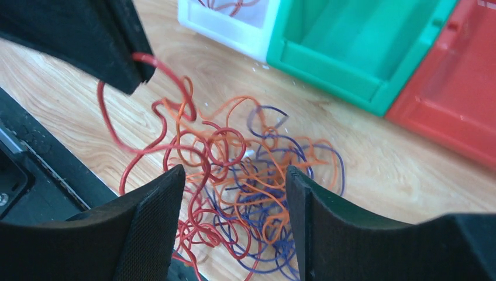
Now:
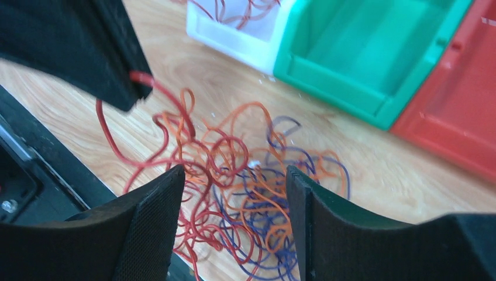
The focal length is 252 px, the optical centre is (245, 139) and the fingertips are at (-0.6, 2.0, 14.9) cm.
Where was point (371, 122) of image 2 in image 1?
[366, 108]
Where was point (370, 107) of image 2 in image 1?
[365, 93]
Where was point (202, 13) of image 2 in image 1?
[194, 0]
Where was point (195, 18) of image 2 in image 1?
[186, 5]
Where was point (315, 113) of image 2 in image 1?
[309, 100]
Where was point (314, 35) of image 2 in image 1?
[308, 21]
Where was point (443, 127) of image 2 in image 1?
[439, 111]
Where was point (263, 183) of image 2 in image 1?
[255, 175]
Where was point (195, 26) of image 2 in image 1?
[187, 14]
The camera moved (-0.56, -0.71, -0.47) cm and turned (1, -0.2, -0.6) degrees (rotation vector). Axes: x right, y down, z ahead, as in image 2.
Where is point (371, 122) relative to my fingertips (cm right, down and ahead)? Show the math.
In image 1: (366, 108)
Lens distortion: small
Corrected for the turn = (366, 108) rotated by (-1, 0.2, 0.6) degrees = (367, 114)
Shift in y = 114 - 122 = -8 px, too small to triangulate
Depth ≈ 22.4 cm
Right of the camera = (x - centre x) * depth / focal length = (371 - 245) * 22.4 / 252 = 11.2 cm
Down from the camera = (y - centre y) * depth / focal length = (122 - 139) * 22.4 / 252 = -1.5 cm
From the fingertips = (right, down, depth) - fingertips = (11.2, -1.5, 22.4) - (-0.6, 2.0, 14.9) = (11.8, -3.5, 7.5) cm
Would closing now pinch that exact spot? no
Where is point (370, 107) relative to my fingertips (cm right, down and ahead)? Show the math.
In image 1: (365, 93)
Lens distortion: small
Corrected for the turn = (365, 93) rotated by (-1, 0.2, 0.6) degrees = (366, 99)
Shift in y = 99 - 107 = -8 px, too small to triangulate
Depth ≈ 22.0 cm
Right of the camera = (x - centre x) * depth / focal length = (370 - 245) * 22.0 / 252 = 10.9 cm
Down from the camera = (y - centre y) * depth / focal length = (107 - 139) * 22.0 / 252 = -2.8 cm
From the fingertips = (right, down, depth) - fingertips = (10.9, -2.8, 22.0) - (-0.6, 2.0, 14.9) = (11.5, -4.8, 7.1) cm
Would closing now pinch that exact spot? no
